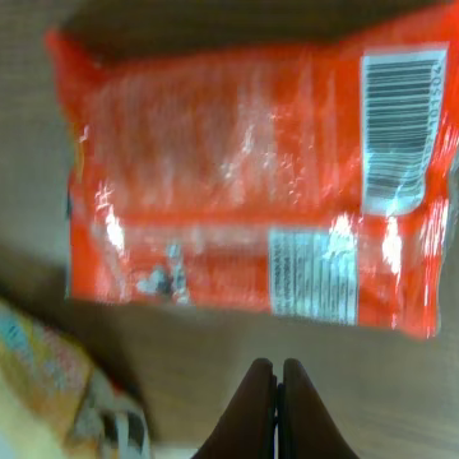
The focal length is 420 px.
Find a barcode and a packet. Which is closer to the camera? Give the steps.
Barcode: pixel (403, 77), depth ≈ 10.8 cm
Packet: pixel (262, 191), depth ≈ 13.1 cm
Comparison: 10.8 < 13.1
Answer: barcode
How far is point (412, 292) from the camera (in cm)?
13.6
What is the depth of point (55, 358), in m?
0.234
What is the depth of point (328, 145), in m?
0.120
